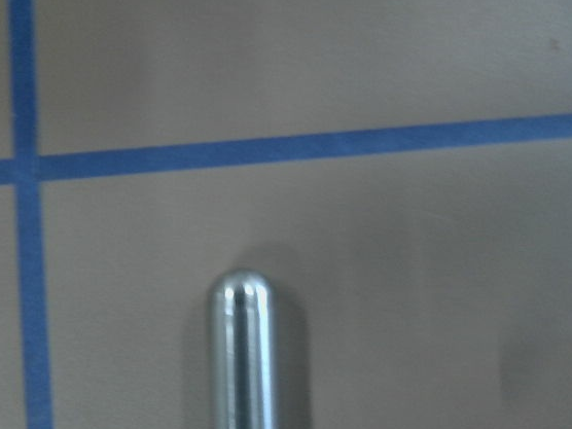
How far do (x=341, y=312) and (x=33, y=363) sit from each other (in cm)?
11.6

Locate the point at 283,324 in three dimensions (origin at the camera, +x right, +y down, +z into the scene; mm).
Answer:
(-1, 41, 178)

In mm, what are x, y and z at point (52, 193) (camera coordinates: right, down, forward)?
(-87, -8, 180)

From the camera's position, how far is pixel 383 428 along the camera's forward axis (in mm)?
176

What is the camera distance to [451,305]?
180mm

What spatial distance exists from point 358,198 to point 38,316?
12.7cm

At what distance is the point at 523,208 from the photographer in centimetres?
18.3

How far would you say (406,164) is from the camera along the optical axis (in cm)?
18.4

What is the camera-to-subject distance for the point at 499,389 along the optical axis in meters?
0.178

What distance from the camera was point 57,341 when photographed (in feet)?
0.578

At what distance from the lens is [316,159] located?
18.3 cm

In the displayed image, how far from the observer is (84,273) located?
17.8cm

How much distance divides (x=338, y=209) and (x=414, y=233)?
0.098 feet

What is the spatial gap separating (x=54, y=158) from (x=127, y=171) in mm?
28

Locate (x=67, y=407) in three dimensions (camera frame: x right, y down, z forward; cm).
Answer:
(-8.1, 7.1, 17.5)

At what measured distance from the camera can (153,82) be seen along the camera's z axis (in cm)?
18.4

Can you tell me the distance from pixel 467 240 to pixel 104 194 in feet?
0.455

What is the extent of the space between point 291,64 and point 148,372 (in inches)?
5.05
